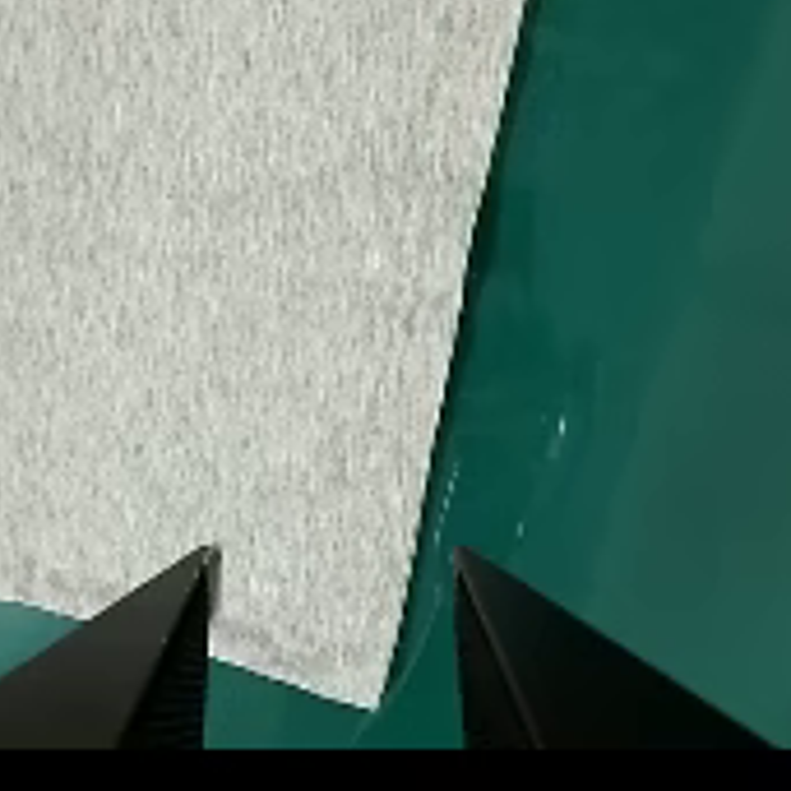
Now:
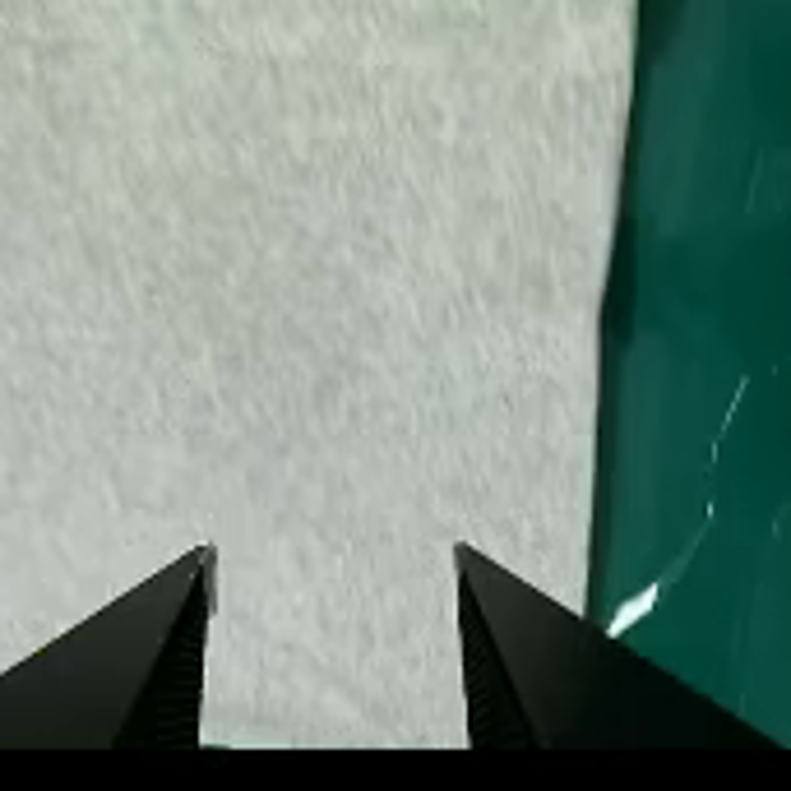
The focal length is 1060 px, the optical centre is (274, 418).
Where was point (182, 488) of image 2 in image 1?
[181, 506]
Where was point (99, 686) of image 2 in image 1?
on the gripper
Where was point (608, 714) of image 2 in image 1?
on the gripper
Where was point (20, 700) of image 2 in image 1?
on the gripper
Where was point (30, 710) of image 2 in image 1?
on the gripper
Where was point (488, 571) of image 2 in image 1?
on the gripper
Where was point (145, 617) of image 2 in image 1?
on the gripper
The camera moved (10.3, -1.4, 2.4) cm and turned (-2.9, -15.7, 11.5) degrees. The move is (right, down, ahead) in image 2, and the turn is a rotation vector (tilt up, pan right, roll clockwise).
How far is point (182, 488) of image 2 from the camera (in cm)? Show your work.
Same point in image 1: (181, 506)
Lens distortion: small
With the camera's turn undone = (181, 506) rotated by (2.9, 15.7, -11.5) degrees = (486, 441)
Shift in x = 486 - 182 = 304 px
Pixels from centre = 486 - 274 = 212 px
Depth = (focal length * move right - pixels from centre * move ahead) / shift = (1060 * 10.3 - 212 * 2.4) / 304 = (10918 - 508.8) / 304 = 10409.2 / 304 = 34.2 cm
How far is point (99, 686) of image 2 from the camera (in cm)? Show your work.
Same point in image 1: it moves with the camera, so can't triangulate
Depth by eye ~ 11.6 cm
